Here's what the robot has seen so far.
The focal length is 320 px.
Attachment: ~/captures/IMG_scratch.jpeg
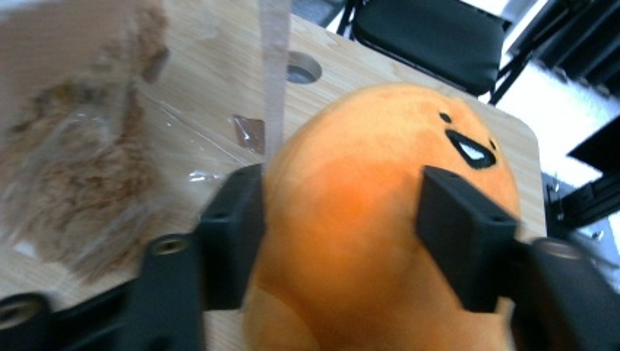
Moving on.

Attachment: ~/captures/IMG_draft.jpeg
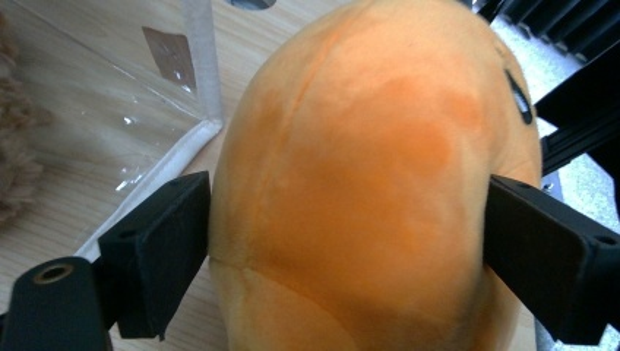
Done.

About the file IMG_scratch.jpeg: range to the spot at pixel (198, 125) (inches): 9.3
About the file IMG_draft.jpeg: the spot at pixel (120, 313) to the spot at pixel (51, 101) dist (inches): 5.6
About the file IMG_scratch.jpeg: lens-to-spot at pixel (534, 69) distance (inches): 66.6
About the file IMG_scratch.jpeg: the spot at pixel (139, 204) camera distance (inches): 5.8
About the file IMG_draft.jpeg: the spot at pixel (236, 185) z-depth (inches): 3.3
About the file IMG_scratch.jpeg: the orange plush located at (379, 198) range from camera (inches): 3.7
